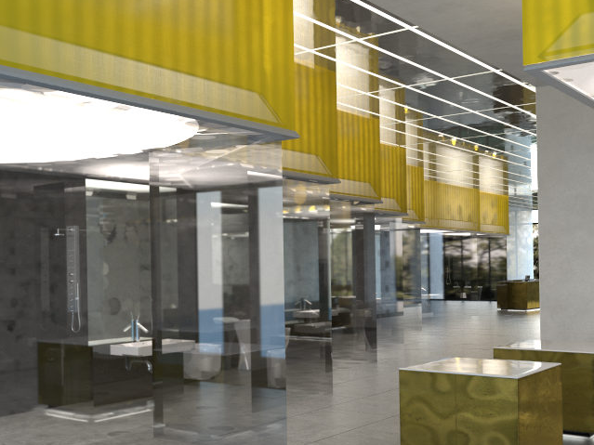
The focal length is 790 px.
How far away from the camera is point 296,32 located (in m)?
12.5

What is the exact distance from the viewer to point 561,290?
47.1 feet

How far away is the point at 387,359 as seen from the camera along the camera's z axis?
66.4ft

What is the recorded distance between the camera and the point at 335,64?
14.5 metres

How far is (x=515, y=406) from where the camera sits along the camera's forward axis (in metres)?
8.54

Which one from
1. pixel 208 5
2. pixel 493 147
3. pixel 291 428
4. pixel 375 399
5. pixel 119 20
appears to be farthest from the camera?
pixel 493 147

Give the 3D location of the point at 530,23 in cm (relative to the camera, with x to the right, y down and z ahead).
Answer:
(213, -184, 804)

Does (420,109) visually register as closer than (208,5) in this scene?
No

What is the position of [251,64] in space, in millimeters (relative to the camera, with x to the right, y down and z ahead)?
(-522, -1759, 9010)

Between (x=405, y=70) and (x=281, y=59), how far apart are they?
20.2 ft

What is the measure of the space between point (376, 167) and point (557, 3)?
11.9m

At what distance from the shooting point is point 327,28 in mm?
12375

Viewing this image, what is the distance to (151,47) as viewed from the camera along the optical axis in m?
7.60

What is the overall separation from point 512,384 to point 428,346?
1530 cm

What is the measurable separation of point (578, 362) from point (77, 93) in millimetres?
7657

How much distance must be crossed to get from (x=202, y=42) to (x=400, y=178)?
1682 centimetres

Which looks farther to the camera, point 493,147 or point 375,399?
point 493,147

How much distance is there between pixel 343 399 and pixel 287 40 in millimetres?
6865

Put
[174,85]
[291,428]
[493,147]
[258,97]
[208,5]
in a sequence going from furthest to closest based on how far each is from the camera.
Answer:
[493,147], [291,428], [258,97], [208,5], [174,85]

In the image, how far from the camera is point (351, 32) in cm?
1268

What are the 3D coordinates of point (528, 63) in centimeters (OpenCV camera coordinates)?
(212, -147, 803)

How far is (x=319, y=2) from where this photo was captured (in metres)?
11.1

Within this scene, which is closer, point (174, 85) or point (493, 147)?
point (174, 85)
